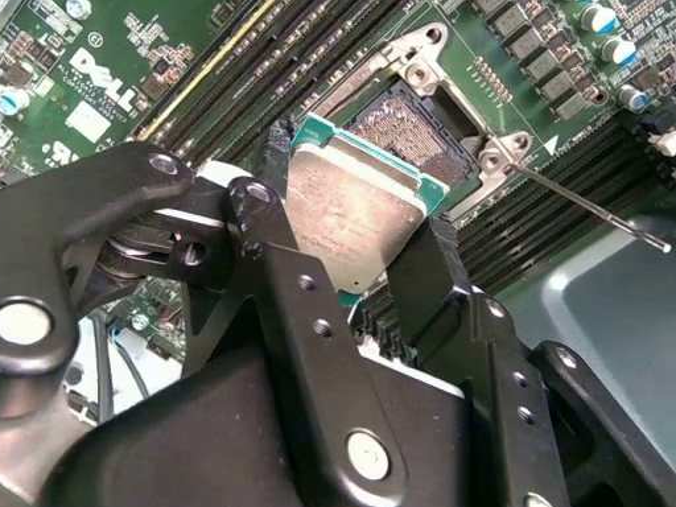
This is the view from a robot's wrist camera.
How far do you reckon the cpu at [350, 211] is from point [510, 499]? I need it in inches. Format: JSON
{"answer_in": 3.3}
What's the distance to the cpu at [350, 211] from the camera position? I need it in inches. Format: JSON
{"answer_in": 5.5}
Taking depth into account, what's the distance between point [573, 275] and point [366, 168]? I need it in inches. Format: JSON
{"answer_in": 5.6}
